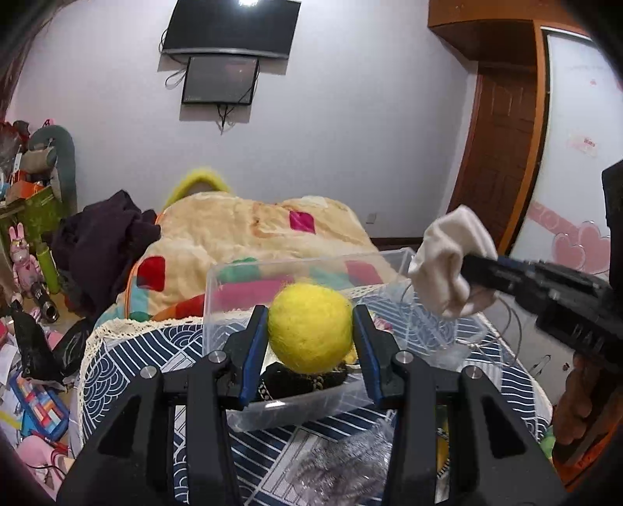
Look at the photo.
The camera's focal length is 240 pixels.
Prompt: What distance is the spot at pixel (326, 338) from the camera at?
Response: 107 millimetres

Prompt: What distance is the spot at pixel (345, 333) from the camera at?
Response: 112 millimetres

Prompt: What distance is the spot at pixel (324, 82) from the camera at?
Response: 1220 millimetres

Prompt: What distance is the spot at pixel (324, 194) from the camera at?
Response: 1640 millimetres

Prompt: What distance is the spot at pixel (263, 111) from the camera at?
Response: 1205 millimetres

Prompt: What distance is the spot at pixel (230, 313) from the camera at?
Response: 274 millimetres

